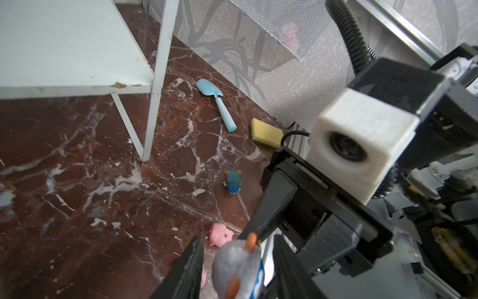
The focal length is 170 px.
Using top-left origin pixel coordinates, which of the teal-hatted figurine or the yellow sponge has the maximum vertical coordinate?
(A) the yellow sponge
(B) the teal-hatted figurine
B
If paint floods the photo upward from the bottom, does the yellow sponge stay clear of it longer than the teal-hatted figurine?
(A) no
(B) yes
B
